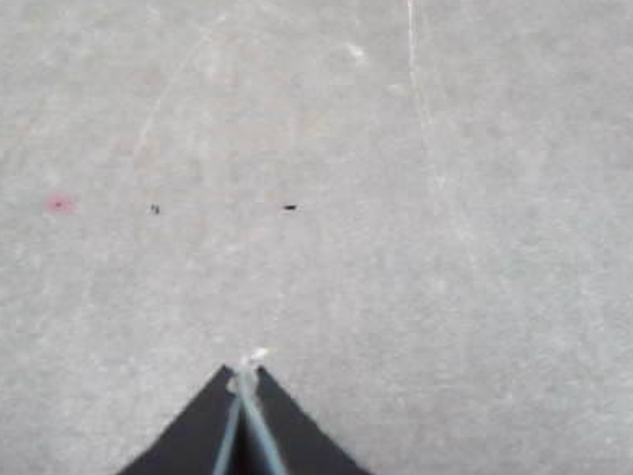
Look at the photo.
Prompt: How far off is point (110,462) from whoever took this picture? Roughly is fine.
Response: ~21 cm

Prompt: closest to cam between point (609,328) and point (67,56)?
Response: Point (609,328)

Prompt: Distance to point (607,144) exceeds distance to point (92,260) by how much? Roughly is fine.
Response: ~8 cm

